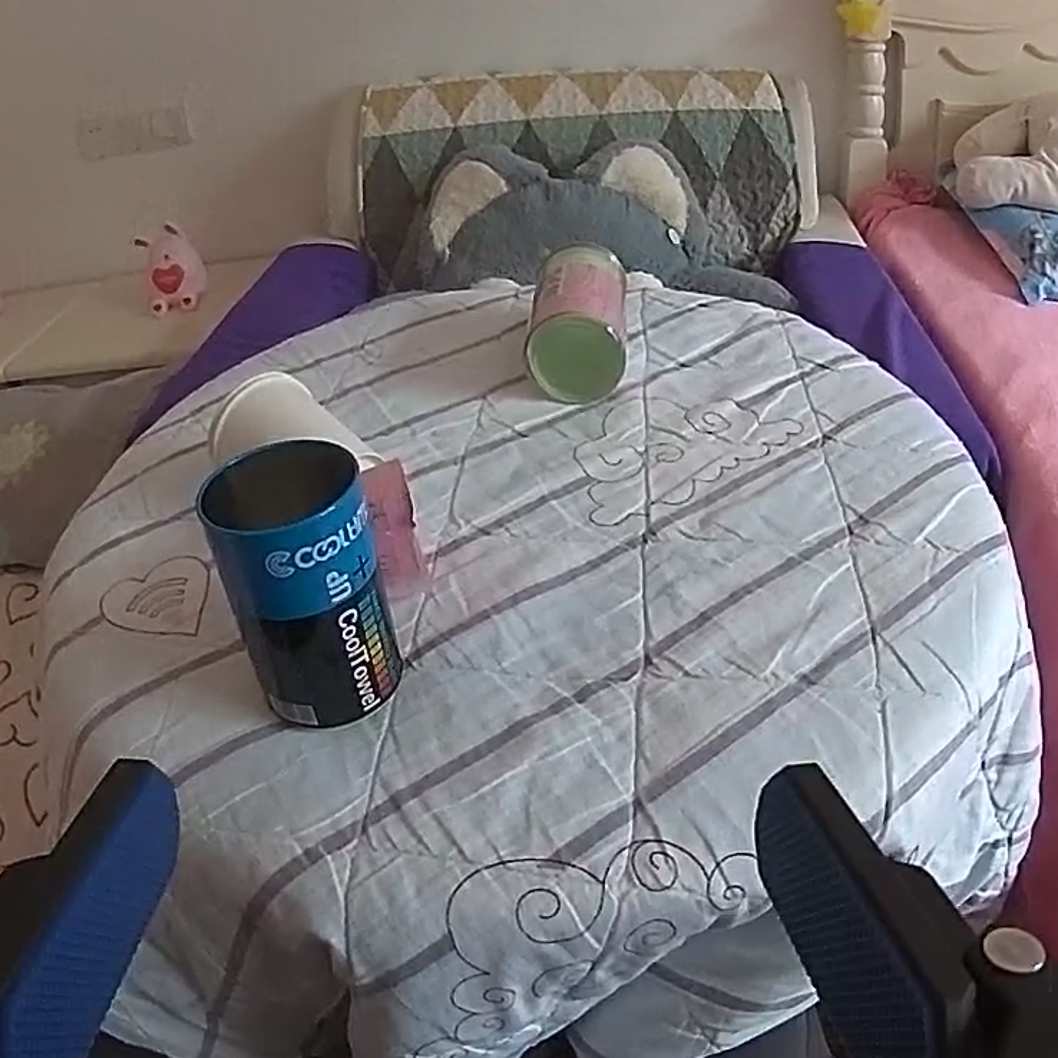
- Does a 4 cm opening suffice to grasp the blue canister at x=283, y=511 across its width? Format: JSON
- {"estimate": false}
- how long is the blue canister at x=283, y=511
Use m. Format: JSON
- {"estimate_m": 0.123}
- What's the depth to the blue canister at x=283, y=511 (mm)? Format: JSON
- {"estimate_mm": 352}
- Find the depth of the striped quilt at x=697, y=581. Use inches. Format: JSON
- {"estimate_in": 16.9}
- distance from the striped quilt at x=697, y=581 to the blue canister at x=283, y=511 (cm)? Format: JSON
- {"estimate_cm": 20.7}
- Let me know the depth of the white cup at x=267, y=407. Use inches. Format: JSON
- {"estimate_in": 19.1}
